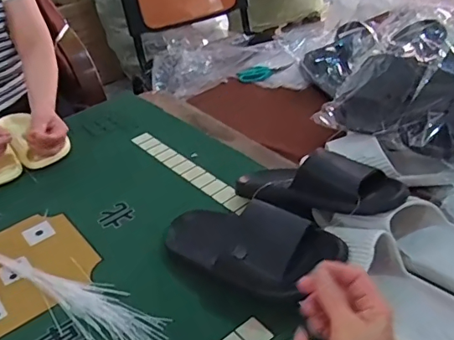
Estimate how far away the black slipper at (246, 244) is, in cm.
61.1
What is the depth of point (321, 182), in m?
0.64
